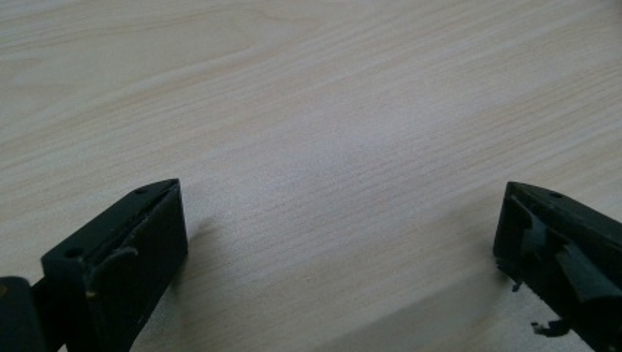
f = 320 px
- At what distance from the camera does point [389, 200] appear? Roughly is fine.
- It's about 5 inches away.
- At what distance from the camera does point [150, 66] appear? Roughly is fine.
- It's about 6 inches away.
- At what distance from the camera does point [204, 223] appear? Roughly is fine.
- It's about 4 inches away.
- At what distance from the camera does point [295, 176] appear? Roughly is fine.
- It's about 5 inches away.
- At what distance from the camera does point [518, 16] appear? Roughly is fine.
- It's about 6 inches away.
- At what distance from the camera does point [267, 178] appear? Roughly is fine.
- It's about 5 inches away.
